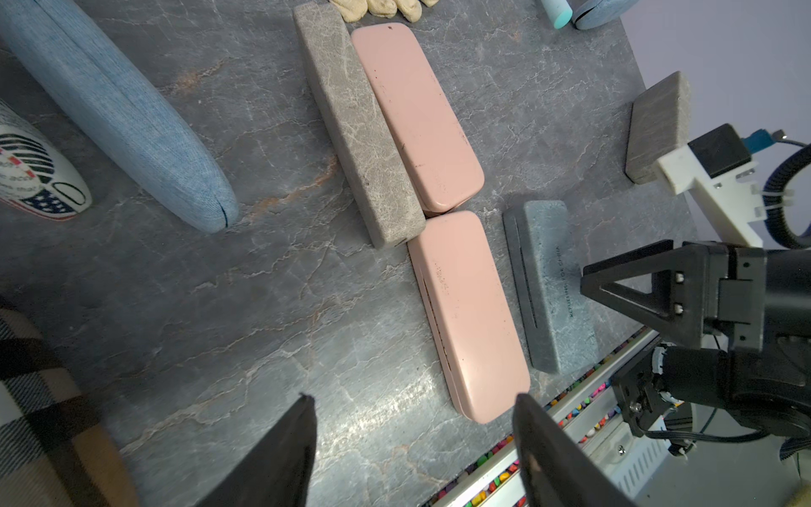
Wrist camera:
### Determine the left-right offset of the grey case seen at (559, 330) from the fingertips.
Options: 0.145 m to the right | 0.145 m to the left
0.145 m to the right

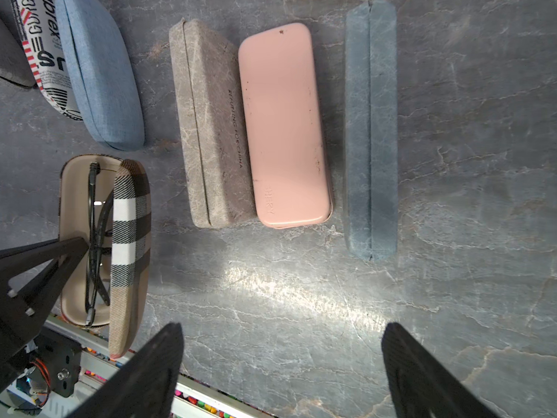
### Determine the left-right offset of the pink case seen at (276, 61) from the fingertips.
0.004 m to the left

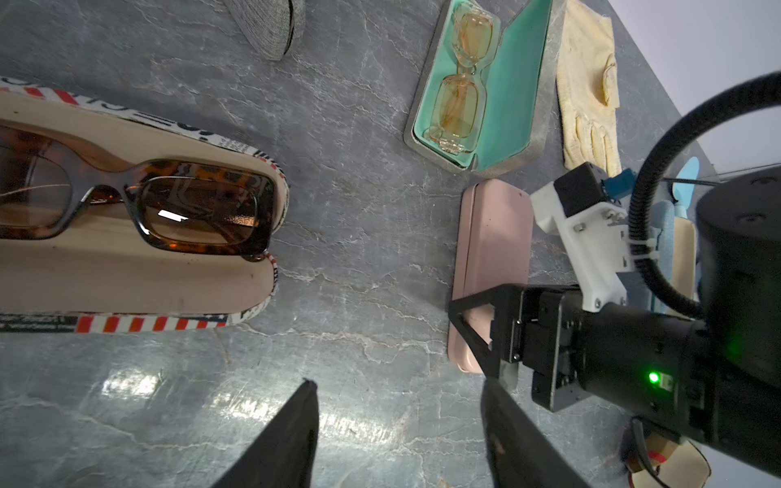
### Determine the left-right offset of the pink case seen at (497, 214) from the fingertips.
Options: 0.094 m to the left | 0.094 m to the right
0.094 m to the right

